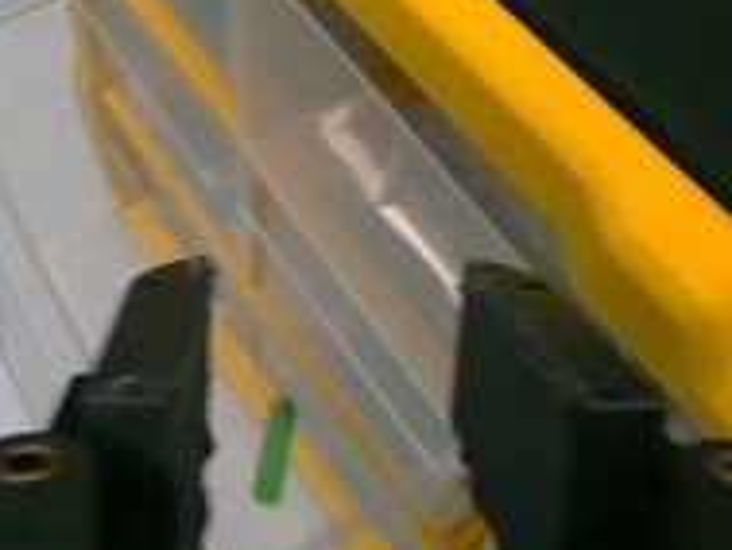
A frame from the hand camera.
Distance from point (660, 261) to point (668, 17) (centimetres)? 4.4 centimeters
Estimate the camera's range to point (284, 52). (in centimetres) 18.5 centimeters
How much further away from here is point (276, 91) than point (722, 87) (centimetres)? 6.3 centimeters
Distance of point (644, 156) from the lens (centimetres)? 12.8 centimeters
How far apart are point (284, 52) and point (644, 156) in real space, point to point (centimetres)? 8.7 centimeters
